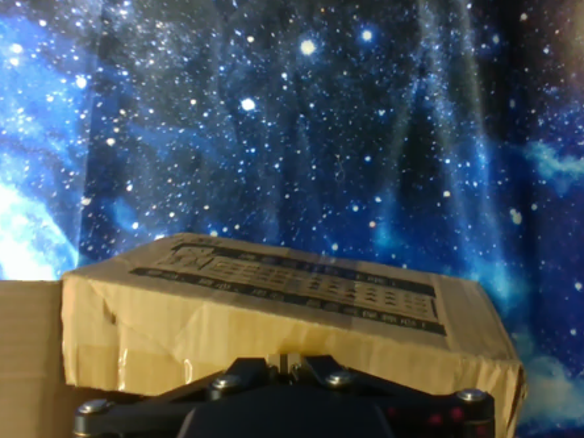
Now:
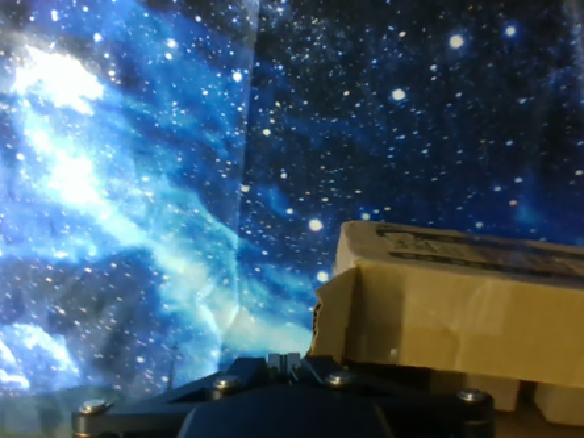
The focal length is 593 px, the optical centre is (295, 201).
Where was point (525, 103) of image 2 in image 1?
[384, 115]
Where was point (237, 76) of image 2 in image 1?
[81, 82]
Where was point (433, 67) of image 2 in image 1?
[284, 75]
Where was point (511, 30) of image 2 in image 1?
[367, 35]
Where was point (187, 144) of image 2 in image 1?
[34, 152]
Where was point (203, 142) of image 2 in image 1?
[49, 151]
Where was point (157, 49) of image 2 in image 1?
[3, 54]
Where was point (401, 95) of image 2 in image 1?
[251, 105]
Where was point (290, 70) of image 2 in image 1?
[134, 76]
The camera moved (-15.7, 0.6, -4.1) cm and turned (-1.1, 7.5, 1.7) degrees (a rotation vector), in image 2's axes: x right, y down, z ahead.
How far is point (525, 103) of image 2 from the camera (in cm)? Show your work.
Same point in image 1: (384, 115)
Lens distortion: small
Without the rotation = (384, 115) rotated by (1.1, -7.5, -1.7) degrees = (303, 103)
Shift in x = 303 - 525 = -222 px
Pixels from centre = 303 - 295 = 8 px
Depth = (focal length * move right - pixels from centre * move ahead) / shift = (593 * (-15.7) - 8 * (-4.1)) / (-222) = (-9310.1 - (-32.8)) / (-222) = -9277.3 / (-222) = 41.8 cm
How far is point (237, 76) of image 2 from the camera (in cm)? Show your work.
Same point in image 1: (81, 82)
Lens distortion: small
Without the rotation = (81, 82) rotated by (1.1, -7.5, -1.7) degrees = (-17, 71)
Shift in x = -17 - 237 = -254 px
Pixels from centre = -17 - 295 = -312 px
Depth = (focal length * move right - pixels from centre * move ahead) / shift = (593 * (-15.7) - (-312) * (-4.1)) / (-254) = (-9310.1 - 1279.2) / (-254) = -10589.3 / (-254) = 41.7 cm
